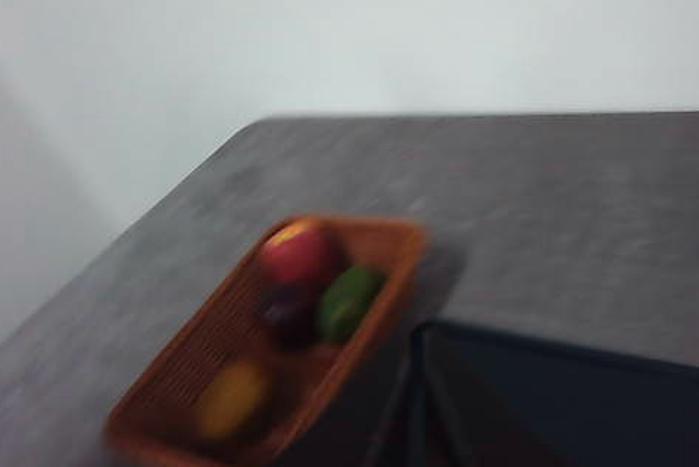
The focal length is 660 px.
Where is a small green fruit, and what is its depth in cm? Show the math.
Pixel: (346, 304)
Endpoints: (323, 339), (366, 267)
Size in pixels = sqrt((366 - 323)^2 + (339 - 267)^2) = 84 px
Real size: about 7.4 cm
Depth = focal length * real size / size in pixels = 660 * 7.4 / 84 = 58.1 cm
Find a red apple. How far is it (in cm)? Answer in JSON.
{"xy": [300, 254], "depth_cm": 63.9}
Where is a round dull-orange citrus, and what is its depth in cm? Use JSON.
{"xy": [233, 397], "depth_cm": 53.9}
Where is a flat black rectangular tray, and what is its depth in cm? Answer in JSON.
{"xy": [593, 419], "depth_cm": 48.9}
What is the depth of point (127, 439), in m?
0.527
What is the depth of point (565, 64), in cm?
80.7
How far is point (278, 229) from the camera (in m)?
0.694
